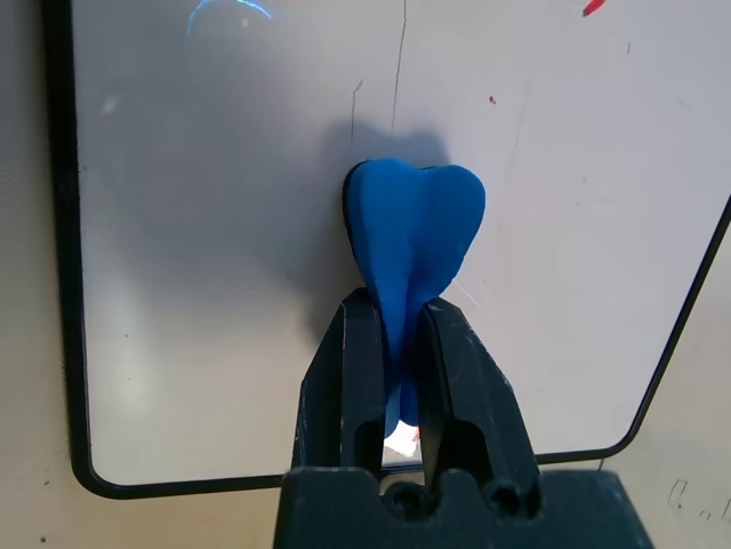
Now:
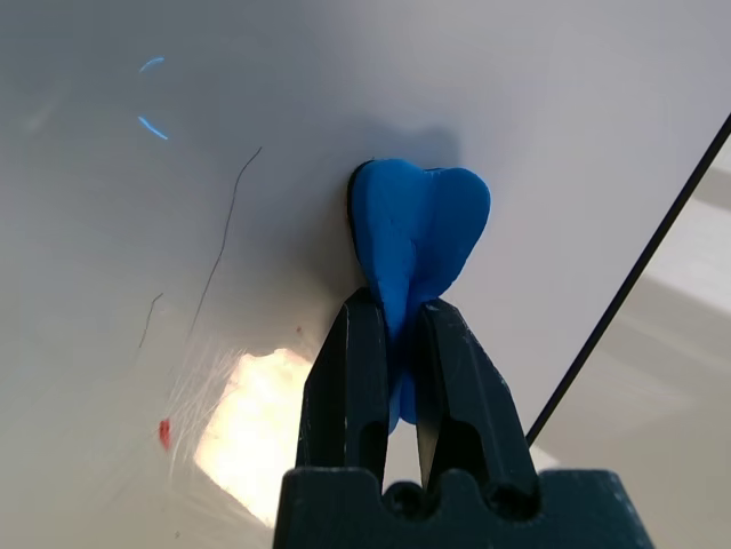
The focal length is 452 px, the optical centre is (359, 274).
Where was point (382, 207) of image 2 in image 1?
moved
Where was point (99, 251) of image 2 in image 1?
[314, 39]
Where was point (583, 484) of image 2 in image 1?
on the gripper
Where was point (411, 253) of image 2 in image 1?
moved
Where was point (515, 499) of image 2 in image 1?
on the gripper
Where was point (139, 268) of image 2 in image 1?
[347, 52]
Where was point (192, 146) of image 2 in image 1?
out of view
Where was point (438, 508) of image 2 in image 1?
on the gripper
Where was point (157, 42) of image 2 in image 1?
out of view
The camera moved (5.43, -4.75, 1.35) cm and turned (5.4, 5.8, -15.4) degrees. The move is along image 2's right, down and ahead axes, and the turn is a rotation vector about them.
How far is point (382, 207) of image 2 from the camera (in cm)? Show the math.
Same point in image 1: it moved, so can't triangulate
Depth by eye ≈ 11.1 cm
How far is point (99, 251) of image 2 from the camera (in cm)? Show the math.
Same point in image 1: (314, 39)
Lens distortion: small
Without the rotation = (314, 39) rotated by (-5.4, -5.8, 15.4) degrees = (327, 79)
Shift in x = 327 − 99 = 228 px
Pixels from centre = 327 − 359 = -32 px
Depth = (focal length × move right − pixels from centre × move ahead) ÷ shift = (452 × 5.43 − (-32) × 1.35) ÷ 228 = (2454.36 − (-43.2)) ÷ 228 = 2497.56 ÷ 228 = 11.0 cm
